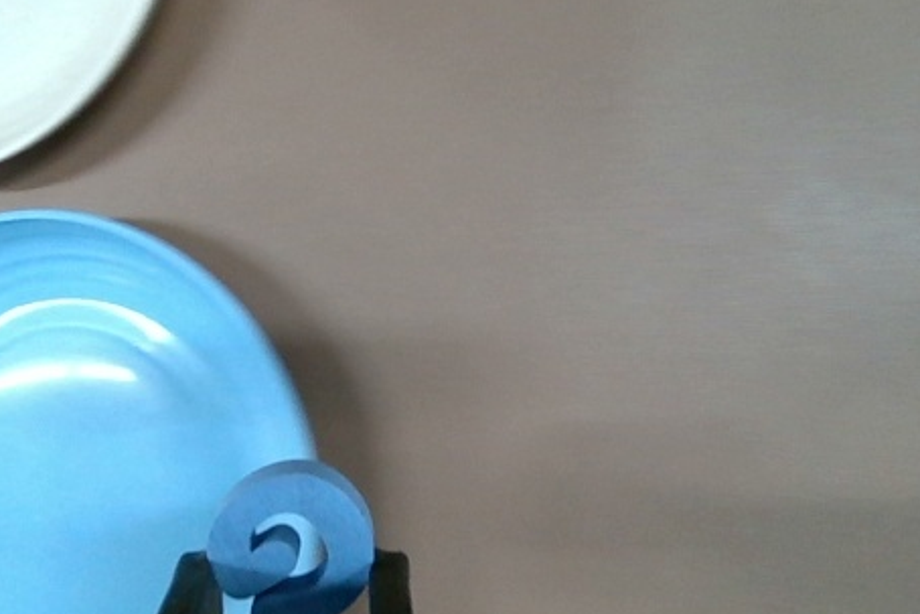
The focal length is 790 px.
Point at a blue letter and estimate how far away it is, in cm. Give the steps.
Location: (292, 548)
Opposite edges: (235, 486), (352, 603)
Apparent size = √((352 − 235)² + (603 − 486)²) = 165 px
Physical size ≈ 3.2 cm
Depth = focal length × physical size ÷ apparent size = 790 × 3.2 ÷ 165 = 15.3 cm
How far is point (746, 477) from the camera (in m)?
0.24
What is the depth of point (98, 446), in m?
0.28
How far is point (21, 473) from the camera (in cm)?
28.7
